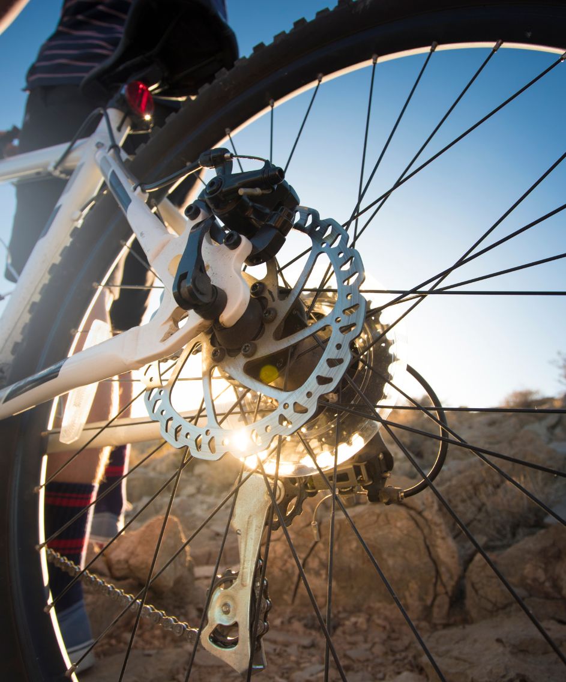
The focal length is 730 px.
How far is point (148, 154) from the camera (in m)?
0.610
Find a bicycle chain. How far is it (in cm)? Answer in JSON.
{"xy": [150, 608], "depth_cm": 50.5}
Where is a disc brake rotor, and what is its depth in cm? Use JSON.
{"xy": [284, 369], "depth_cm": 45.1}
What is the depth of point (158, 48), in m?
0.691
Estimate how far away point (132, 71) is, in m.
0.708
